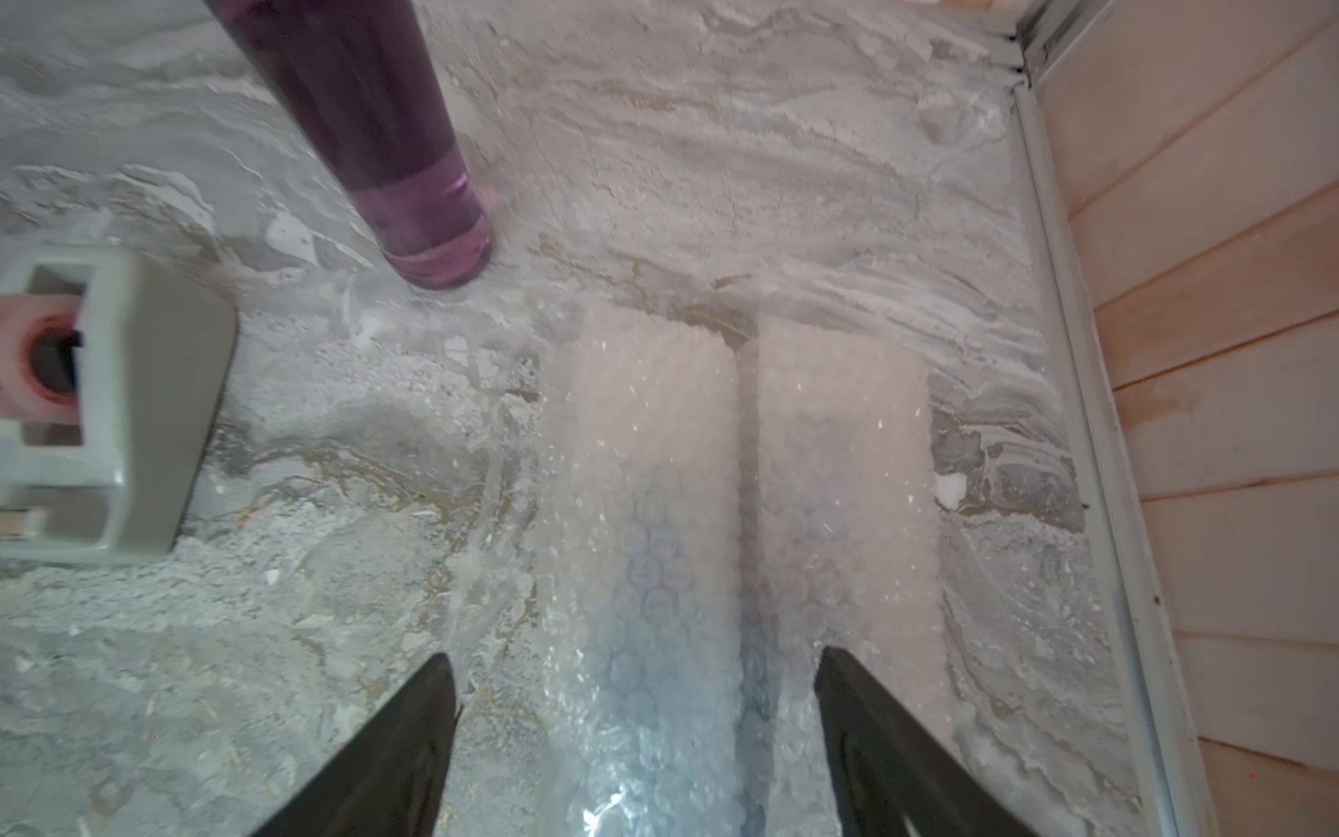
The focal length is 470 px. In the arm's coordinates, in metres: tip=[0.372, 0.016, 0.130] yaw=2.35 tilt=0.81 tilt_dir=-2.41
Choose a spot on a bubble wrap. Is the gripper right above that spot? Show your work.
Bubble wrap: pixel (848, 521)
Where the gripper would land: (636, 648)
Offset right in the image: about 0.073 m
Offset up in the image: about 0.038 m
Image right, in the arm's axes = (cos(yaw), sin(yaw)) = (cos(2.35), sin(2.35)) = (-0.703, 0.711)
Image up, in the arm's axes = (-sin(yaw), cos(yaw)) = (-0.711, -0.703)
Move = offset right * image right + offset up * image up = 0.073 * (-0.703, 0.711) + 0.038 * (-0.711, -0.703) = (-0.078, 0.025) m
Goal = tip + move = (0.372, 0.016) + (-0.078, 0.025) = (0.294, 0.041) m
Length of the move = sqrt((-0.078)^2 + 0.025^2) = 0.082 m
Lined up (within 0.02 m)? 0.082 >= 0.02, so no
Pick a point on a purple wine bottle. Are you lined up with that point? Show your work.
Purple wine bottle: pixel (341, 62)
Where the gripper would land: (636, 648)
Offset right in the image: about -0.093 m
Offset up in the image: about 0.154 m
Image right, in the arm's axes = (cos(yaw), sin(yaw)) = (cos(2.35), sin(2.35)) = (-0.703, 0.711)
Image up, in the arm's axes = (-sin(yaw), cos(yaw)) = (-0.711, -0.703)
Move = offset right * image right + offset up * image up = -0.093 * (-0.703, 0.711) + 0.154 * (-0.711, -0.703) = (-0.044, -0.174) m
Goal = tip + move = (0.372, 0.016) + (-0.044, -0.174) = (0.328, -0.158) m
Length of the move = sqrt((-0.044)^2 + (-0.174)^2) = 0.179 m
Lined up (within 0.02 m)? 0.179 >= 0.02, so no
